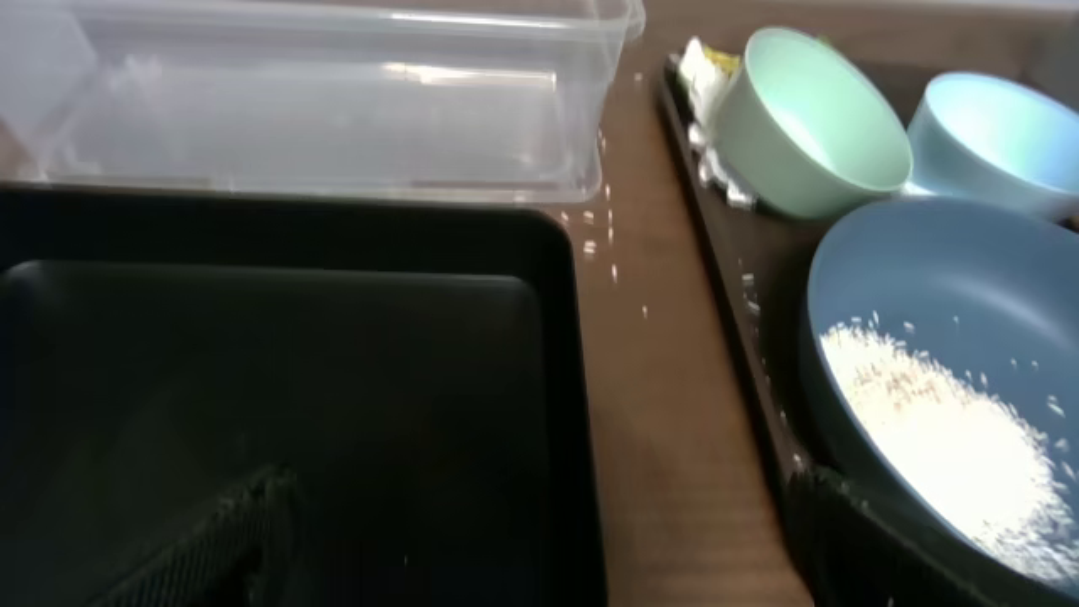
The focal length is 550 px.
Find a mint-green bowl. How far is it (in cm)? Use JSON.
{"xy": [845, 157], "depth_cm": 34.6}
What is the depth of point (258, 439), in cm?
21.2
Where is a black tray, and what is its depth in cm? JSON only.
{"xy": [334, 339], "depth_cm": 24.2}
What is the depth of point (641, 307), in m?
0.276
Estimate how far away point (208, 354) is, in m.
0.230
